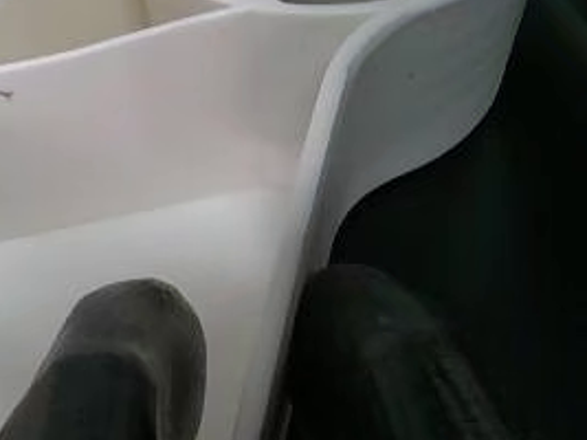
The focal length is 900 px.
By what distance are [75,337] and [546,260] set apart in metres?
0.08

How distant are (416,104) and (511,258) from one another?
0.088 feet

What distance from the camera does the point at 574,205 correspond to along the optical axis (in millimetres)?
140

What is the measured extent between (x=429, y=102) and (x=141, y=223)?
4.9 centimetres

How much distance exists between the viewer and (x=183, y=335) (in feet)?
0.27

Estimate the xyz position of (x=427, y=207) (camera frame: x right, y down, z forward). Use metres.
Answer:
(0.021, -0.002, 0.146)

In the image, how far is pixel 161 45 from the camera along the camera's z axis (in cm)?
12.6

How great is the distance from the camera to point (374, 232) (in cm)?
14.7

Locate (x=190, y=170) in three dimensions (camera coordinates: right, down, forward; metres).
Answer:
(-0.016, -0.008, 0.140)

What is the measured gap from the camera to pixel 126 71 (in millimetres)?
129

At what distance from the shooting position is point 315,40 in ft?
0.40

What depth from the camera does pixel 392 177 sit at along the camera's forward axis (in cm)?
15.0

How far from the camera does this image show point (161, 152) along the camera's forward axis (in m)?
0.14

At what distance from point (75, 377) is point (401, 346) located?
26mm

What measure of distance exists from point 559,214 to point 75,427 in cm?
9.5

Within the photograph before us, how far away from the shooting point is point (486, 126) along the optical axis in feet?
0.50

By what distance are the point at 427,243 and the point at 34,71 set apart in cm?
6.5

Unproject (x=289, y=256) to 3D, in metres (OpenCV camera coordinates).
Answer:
(-0.001, 0.004, 0.094)
